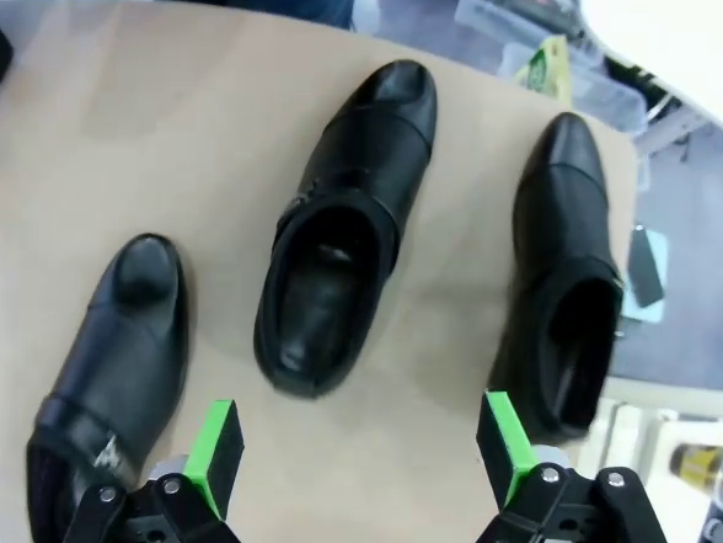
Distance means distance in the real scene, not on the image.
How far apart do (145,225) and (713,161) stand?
2009 millimetres

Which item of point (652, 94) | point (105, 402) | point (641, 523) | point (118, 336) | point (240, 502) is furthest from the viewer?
point (652, 94)

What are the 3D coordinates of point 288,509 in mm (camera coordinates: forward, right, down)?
(326, -59, 193)

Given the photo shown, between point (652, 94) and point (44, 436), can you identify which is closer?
point (44, 436)

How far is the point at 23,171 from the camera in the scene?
0.340 m

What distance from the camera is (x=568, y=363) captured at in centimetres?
31.5

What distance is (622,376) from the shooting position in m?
1.269

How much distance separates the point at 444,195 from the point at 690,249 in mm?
1526

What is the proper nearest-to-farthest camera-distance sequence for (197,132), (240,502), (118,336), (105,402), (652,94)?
(105,402), (118,336), (240,502), (197,132), (652,94)

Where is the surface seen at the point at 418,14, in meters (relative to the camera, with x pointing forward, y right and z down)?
(1.381, 0.203, -0.898)

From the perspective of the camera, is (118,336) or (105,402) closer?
(105,402)

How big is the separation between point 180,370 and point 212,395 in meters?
0.033

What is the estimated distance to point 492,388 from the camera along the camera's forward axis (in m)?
0.339

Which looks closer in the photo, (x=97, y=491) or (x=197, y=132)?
(x=97, y=491)

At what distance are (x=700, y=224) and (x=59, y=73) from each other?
1.907 m

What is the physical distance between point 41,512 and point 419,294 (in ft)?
1.096

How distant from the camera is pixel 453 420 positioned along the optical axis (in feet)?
1.123

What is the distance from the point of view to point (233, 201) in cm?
35.0

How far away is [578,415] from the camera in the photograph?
0.276m

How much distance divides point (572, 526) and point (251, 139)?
1.149 ft

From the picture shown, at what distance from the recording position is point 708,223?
4.509ft

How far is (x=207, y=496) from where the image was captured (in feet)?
0.300

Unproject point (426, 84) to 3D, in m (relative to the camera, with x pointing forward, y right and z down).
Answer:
(0.341, 0.053, -0.152)
